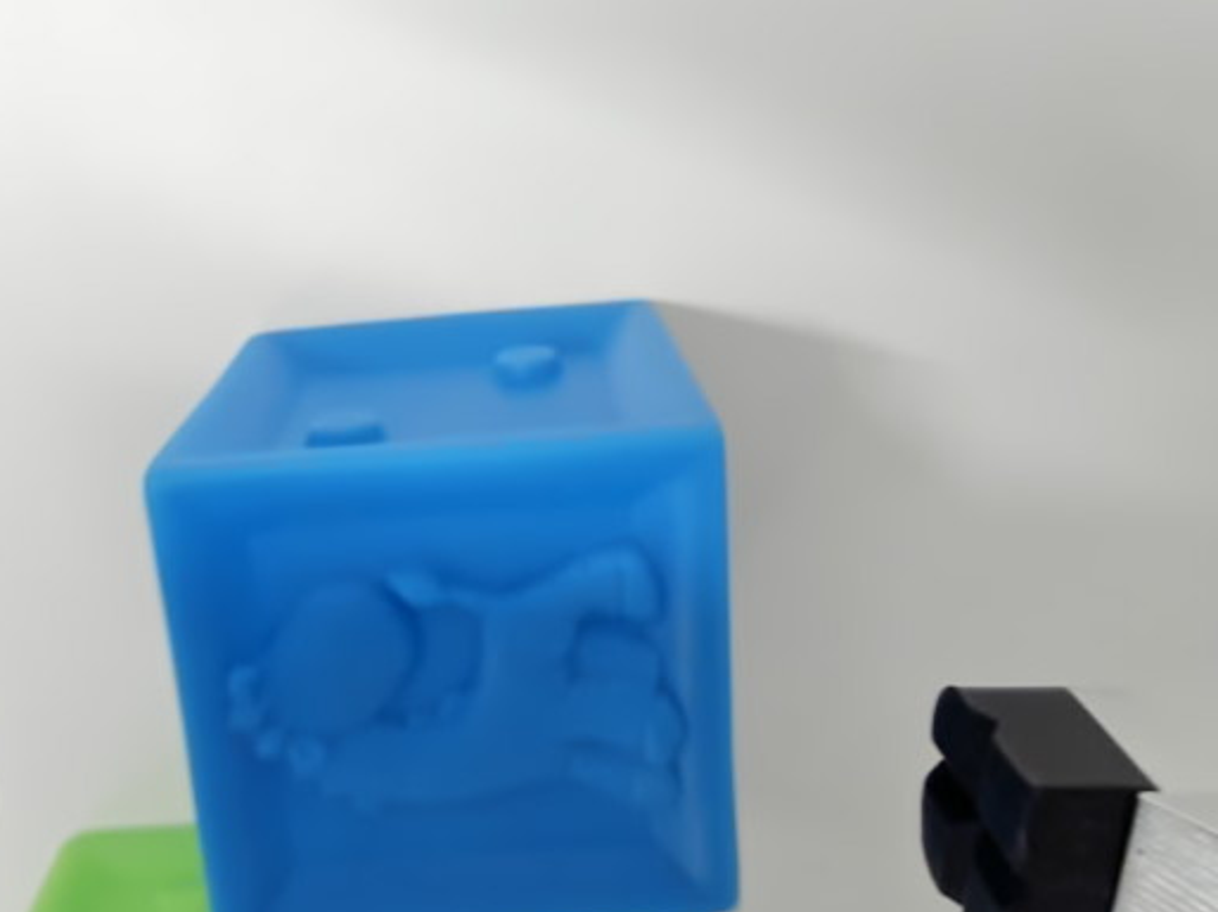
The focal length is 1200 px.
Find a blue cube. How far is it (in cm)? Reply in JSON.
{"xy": [441, 534], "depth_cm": 11.6}
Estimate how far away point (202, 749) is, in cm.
12.0
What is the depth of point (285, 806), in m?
0.12
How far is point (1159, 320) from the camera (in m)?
0.16
